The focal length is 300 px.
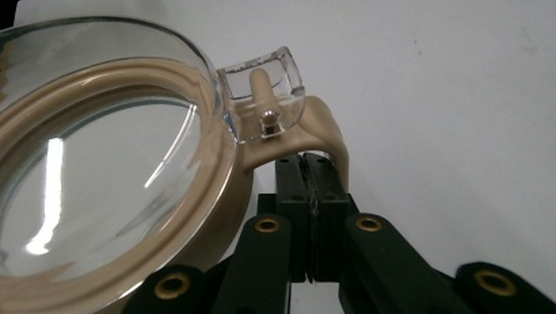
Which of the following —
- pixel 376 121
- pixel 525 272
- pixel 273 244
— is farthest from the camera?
pixel 376 121

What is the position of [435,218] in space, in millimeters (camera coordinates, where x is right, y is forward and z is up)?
(79, 147, -31)

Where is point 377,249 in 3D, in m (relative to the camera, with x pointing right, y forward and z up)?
(0.021, 0.061, -0.019)

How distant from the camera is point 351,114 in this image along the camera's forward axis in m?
0.192

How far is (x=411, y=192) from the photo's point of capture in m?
0.156

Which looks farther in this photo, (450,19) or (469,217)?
(450,19)

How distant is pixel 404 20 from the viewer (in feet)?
0.792

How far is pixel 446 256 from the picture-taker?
0.447 feet

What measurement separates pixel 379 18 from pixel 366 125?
12.0 cm

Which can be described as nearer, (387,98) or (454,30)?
(387,98)

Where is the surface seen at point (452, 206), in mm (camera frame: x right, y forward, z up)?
(88, 149, -25)

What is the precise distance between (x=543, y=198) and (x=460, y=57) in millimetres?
111

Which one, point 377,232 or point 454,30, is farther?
point 454,30

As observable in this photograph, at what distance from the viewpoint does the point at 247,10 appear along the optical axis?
282 millimetres

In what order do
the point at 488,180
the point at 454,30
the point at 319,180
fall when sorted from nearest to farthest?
the point at 319,180 < the point at 488,180 < the point at 454,30

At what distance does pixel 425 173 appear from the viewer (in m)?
0.161

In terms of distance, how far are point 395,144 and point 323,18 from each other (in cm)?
14.5

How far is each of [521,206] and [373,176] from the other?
71 mm

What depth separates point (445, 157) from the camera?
6.52 inches

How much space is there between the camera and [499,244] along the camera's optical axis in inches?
5.38

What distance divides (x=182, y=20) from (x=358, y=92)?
19.2 cm

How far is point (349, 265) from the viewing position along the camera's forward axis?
71 millimetres

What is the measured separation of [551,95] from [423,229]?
0.414 ft
